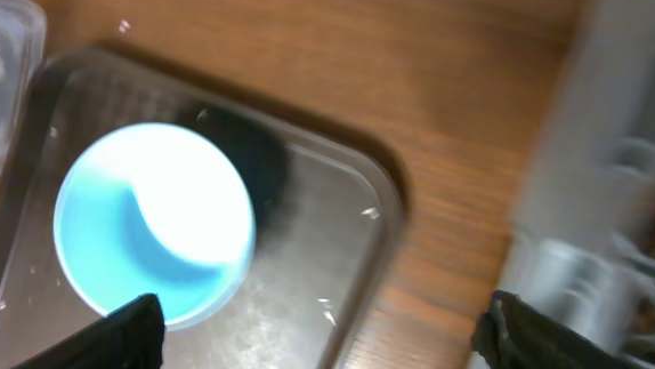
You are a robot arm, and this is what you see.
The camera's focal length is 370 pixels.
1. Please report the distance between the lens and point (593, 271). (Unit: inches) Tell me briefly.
Roughly 6.7 inches from the viewpoint.
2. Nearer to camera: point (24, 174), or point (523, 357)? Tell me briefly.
Point (523, 357) is the nearer one.
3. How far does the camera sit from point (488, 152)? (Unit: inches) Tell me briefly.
I'd estimate 9.2 inches.
